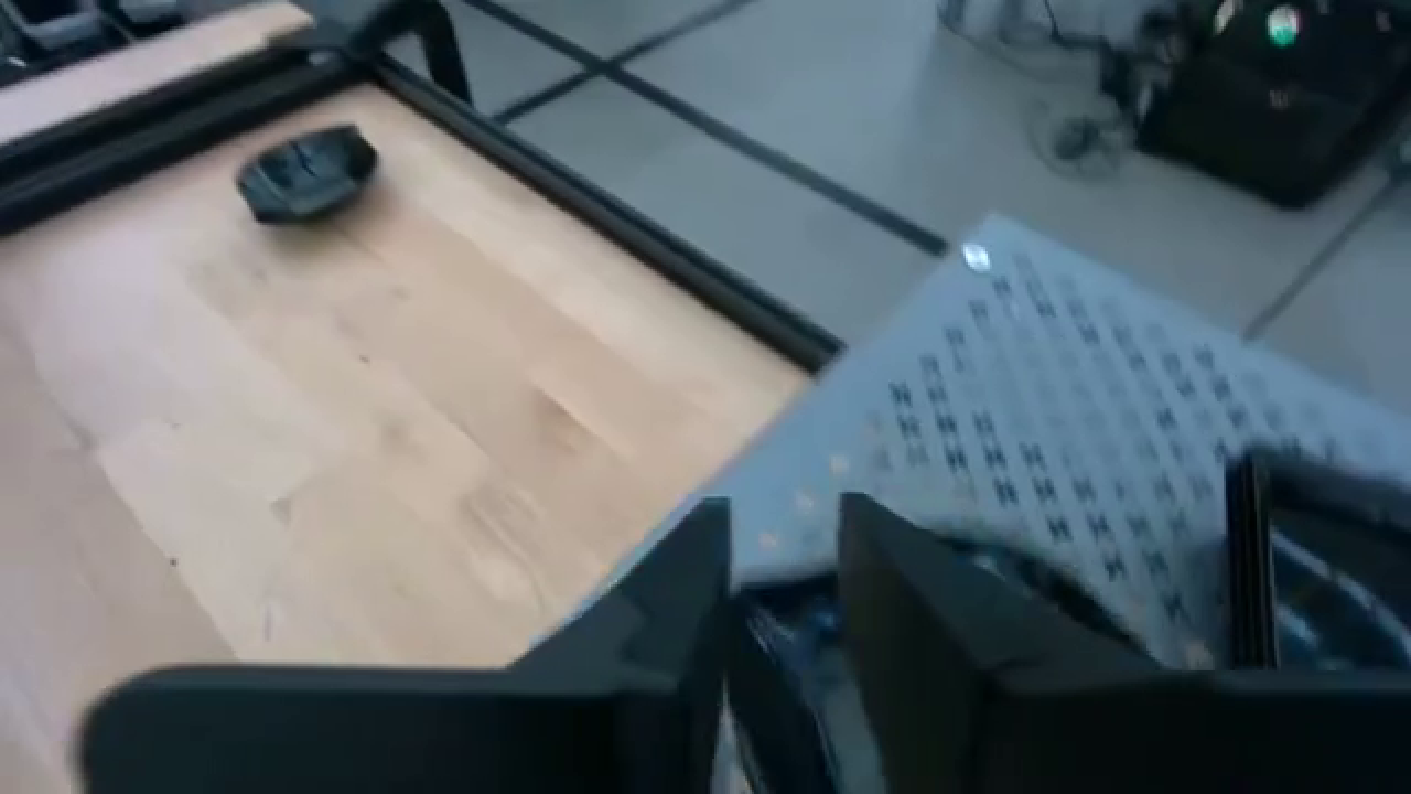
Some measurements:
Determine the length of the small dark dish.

0.088 m.

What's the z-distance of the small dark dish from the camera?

0.470 m.

